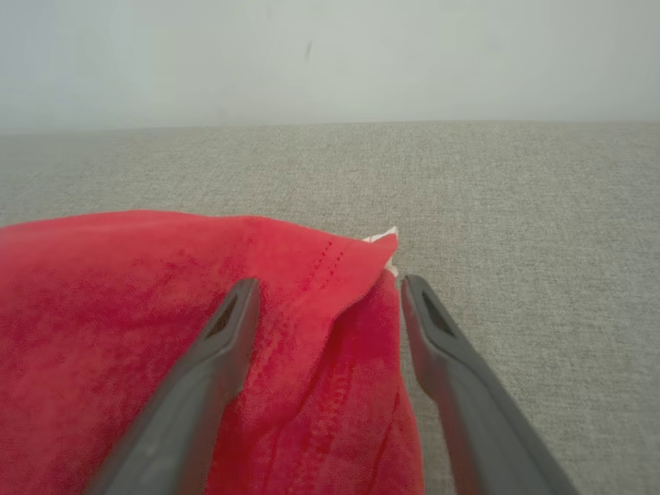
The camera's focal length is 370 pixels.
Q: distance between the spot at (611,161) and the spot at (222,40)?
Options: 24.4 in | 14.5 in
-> 14.5 in
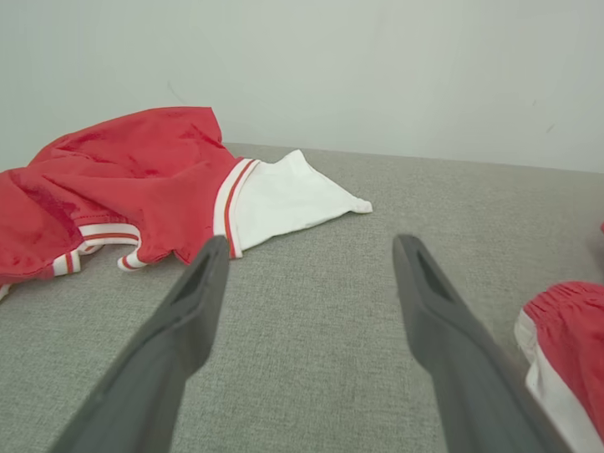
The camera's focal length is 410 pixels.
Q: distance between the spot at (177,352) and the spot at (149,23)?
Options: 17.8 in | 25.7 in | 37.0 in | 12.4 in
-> 25.7 in
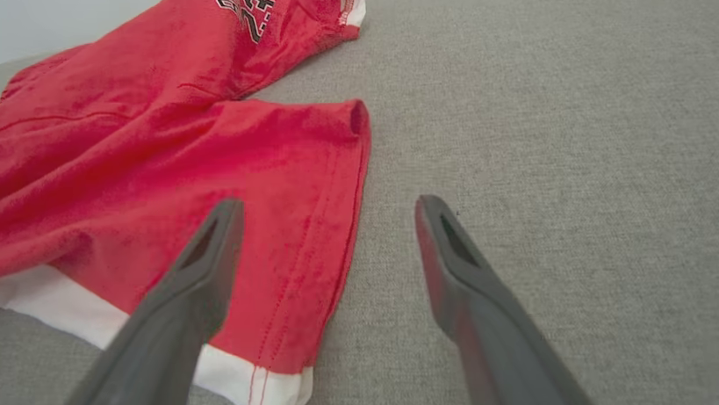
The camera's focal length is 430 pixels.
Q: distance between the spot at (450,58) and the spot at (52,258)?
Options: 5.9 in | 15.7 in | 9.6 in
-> 9.6 in
